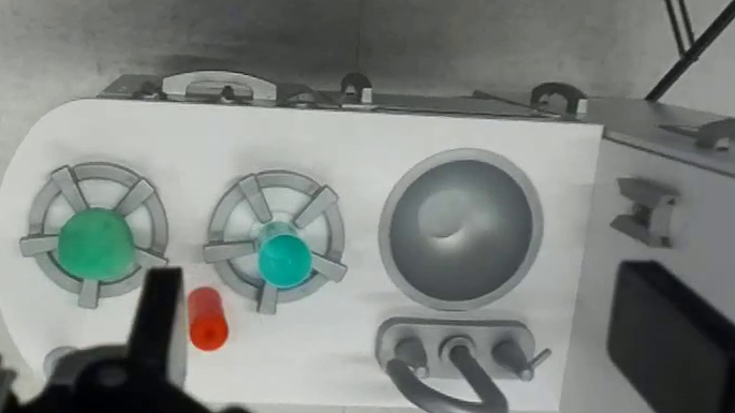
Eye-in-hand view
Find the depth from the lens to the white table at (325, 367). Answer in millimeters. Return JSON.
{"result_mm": 786}
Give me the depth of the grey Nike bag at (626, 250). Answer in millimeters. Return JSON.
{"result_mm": null}
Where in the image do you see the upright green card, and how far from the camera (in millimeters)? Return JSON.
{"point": null, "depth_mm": null}
